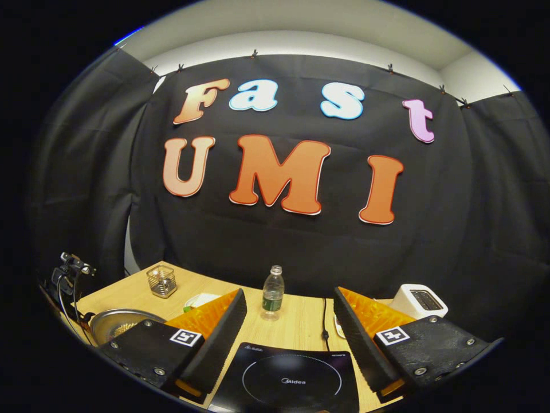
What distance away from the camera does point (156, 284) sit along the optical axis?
46.5 centimetres

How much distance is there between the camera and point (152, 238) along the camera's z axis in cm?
81.7

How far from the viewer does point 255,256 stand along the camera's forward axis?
2.332 feet

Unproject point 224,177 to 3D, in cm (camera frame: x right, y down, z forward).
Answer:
(-20.1, -13.1, 70.6)

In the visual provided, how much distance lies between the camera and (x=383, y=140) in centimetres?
59.0

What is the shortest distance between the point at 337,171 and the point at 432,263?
2.185 ft

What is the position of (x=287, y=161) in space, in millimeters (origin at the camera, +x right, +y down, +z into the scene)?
(44, -189, 659)

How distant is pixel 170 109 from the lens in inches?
28.83

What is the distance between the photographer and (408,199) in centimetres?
58.8

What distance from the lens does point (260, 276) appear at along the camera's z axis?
0.715 m

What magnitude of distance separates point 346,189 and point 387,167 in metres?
0.197

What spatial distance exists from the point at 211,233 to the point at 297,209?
14.89 inches

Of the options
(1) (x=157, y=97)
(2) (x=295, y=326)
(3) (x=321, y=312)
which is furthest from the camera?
(1) (x=157, y=97)

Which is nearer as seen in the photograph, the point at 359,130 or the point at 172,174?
the point at 359,130

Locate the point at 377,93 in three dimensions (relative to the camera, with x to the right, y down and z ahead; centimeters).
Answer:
(44.1, -58.0, 57.1)

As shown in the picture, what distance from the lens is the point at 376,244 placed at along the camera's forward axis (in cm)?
62.4

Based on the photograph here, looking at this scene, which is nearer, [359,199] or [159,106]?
[359,199]

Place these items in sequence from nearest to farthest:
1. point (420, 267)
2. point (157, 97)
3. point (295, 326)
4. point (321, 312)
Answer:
1. point (295, 326)
2. point (321, 312)
3. point (420, 267)
4. point (157, 97)

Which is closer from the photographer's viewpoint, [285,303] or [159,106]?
[285,303]

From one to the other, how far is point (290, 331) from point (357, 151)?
2.378ft

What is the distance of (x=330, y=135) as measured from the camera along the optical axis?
2.049 ft

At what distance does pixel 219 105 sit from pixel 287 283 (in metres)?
0.934

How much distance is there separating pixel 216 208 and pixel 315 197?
395 millimetres
